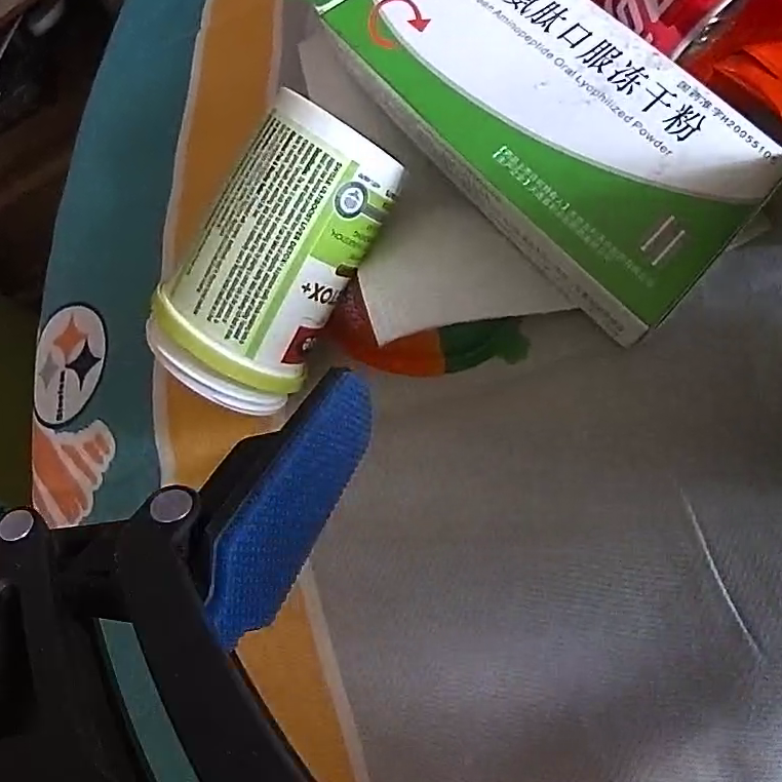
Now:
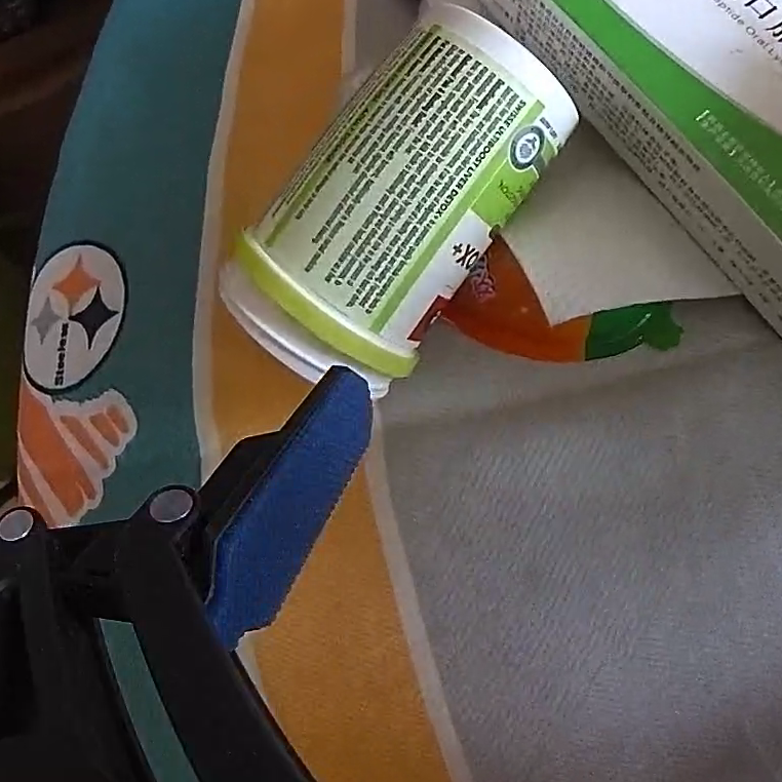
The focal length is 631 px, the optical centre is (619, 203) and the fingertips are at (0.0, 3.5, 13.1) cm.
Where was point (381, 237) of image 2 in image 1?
[242, 284]
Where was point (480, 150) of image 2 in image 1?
[309, 208]
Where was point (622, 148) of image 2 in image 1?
[460, 185]
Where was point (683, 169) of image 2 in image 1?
[494, 201]
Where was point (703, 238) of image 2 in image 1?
[533, 259]
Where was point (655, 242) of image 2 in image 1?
[495, 266]
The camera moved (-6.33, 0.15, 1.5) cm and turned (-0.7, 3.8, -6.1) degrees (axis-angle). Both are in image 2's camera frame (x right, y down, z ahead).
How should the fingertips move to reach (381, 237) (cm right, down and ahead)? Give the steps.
Match in image 1: (242, 284)
Lens distortion: too large to triangulate
Depth by eye ≈ 12.7 cm
Right of the camera ≈ -5.1 cm
Down from the camera ≈ 0.7 cm
Offset = (right, down, depth) - fingertips = (-5.1, 0.7, 12.7) - (0.0, 3.5, 13.1) = (-5.1, -2.8, -0.4) cm
Would closing now pinch that exact spot? no
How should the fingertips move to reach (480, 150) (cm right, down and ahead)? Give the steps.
Match in image 1: (309, 208)
Lens distortion: too large to triangulate
Depth by eye ≈ 13.6 cm
Right of the camera = (x - centre x) × depth / focal length = (480 - 619) × 13.6 / 631 = -3.0 cm
Down from the camera = (y - centre y) × depth / focal length = (150 - 203) × 13.6 / 631 = -1.1 cm
Offset = (right, down, depth) - fingertips = (-3.0, -1.1, 13.6) - (0.0, 3.5, 13.1) = (-3.0, -4.6, 0.5) cm
Would closing now pinch that exact spot? no
